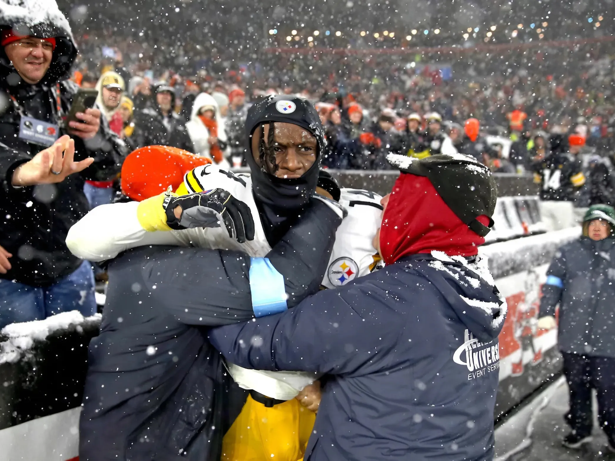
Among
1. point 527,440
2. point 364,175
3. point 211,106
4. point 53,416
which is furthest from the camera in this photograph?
point 211,106

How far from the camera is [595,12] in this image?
35540 mm

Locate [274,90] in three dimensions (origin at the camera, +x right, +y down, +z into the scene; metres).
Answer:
(-1.34, -5.78, 24.83)

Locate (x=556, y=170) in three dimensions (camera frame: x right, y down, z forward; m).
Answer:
(5.38, -1.30, 13.09)

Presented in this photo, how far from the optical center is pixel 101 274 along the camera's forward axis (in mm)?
5490

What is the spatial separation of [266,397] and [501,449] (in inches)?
109

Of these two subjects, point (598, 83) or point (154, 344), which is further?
point (598, 83)

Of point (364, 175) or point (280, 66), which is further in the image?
point (280, 66)

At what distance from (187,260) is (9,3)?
1560 mm

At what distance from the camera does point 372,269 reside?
244 centimetres

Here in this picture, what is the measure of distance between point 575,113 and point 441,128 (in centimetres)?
2179

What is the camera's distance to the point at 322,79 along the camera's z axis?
98.8 feet

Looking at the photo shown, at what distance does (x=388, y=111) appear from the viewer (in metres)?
10.7

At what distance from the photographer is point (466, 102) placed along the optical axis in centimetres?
2729

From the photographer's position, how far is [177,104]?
356 inches

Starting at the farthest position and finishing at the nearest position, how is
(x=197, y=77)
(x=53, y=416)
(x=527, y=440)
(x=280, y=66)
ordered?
(x=280, y=66) > (x=197, y=77) > (x=527, y=440) > (x=53, y=416)

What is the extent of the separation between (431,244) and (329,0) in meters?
33.4

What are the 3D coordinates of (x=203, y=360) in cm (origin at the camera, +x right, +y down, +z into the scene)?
(-36, 45, 207)

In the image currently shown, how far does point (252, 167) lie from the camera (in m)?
2.31

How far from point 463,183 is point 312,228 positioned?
0.52 m

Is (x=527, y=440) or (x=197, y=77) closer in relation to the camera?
(x=527, y=440)

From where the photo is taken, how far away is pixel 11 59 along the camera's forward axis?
263cm

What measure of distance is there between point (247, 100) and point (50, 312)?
1910 cm
